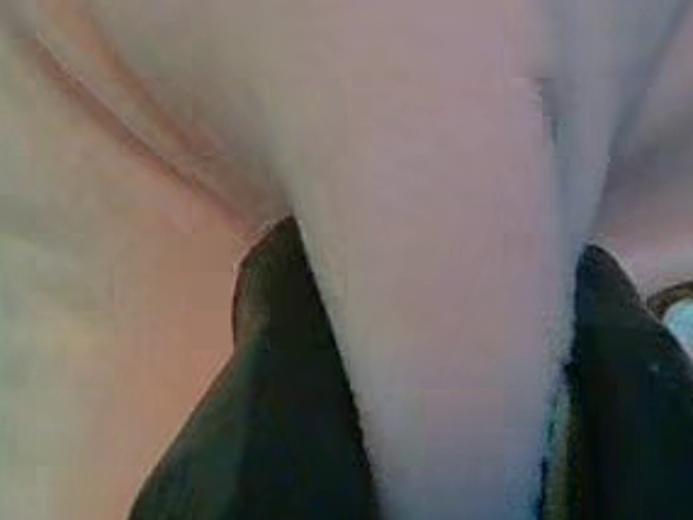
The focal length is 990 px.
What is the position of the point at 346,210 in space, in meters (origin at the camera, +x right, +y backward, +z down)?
(0.000, -0.067, -0.003)

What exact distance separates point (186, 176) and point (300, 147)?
4.5 centimetres

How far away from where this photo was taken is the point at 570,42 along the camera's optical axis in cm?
7.3

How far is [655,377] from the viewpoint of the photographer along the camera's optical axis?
0.064 m

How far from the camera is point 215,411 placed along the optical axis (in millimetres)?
64

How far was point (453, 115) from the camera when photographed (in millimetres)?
67

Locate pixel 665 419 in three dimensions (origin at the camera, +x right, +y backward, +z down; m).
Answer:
(0.020, -0.062, 0.010)

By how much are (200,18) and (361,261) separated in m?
0.026

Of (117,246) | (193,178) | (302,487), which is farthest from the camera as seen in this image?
(117,246)

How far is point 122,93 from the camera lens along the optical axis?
0.105 metres

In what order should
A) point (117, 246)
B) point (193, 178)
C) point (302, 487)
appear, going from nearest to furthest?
1. point (302, 487)
2. point (193, 178)
3. point (117, 246)

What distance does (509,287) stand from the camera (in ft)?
0.218

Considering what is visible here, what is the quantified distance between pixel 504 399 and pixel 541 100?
21 millimetres

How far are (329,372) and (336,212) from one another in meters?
0.011

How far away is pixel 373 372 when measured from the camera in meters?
0.065

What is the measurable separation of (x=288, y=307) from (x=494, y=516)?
19mm

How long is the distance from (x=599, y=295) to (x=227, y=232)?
0.174 ft

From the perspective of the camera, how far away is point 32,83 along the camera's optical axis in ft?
0.431

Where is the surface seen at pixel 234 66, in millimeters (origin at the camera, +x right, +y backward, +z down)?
(-9, -76, -15)

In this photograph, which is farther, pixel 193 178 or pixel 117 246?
pixel 117 246

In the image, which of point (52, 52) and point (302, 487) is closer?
point (302, 487)

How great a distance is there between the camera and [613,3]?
79mm

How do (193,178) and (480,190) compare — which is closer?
(480,190)
